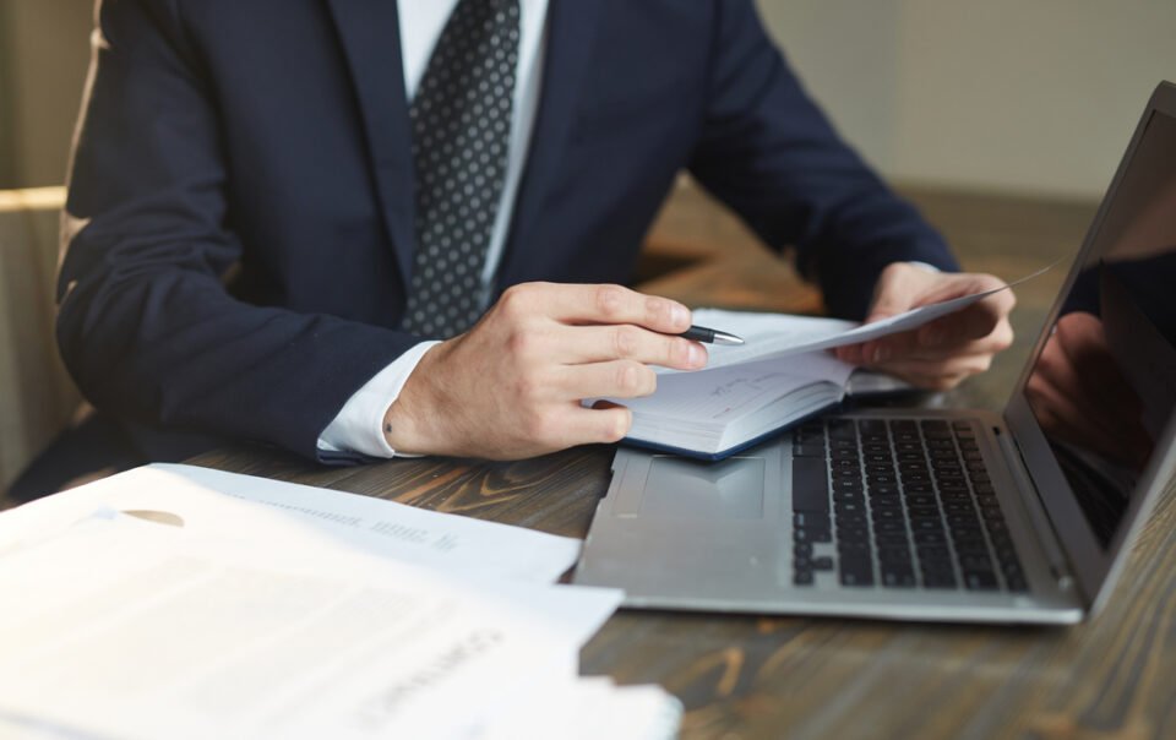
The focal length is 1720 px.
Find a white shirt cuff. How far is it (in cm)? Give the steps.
Pixel: (371, 409)
Endpoints: (339, 451), (423, 342)
Apparent span = √((423 − 339)² + (451 − 342)²) = 138 px
True span ≈ 7.5 cm
Depth = focal length × true span / apparent span = 1720 × 7.5 / 138 = 93.5 cm
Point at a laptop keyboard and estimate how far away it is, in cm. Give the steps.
Pixel: (898, 506)
Endpoints: (793, 472), (1013, 548)
Apparent span = √((1013 − 793)² + (548 − 472)²) = 233 px
True span ≈ 11.6 cm
Depth = focal length × true span / apparent span = 1720 × 11.6 / 233 = 85.6 cm
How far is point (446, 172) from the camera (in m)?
1.246
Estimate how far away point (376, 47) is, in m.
1.190
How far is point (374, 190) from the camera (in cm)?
122.6
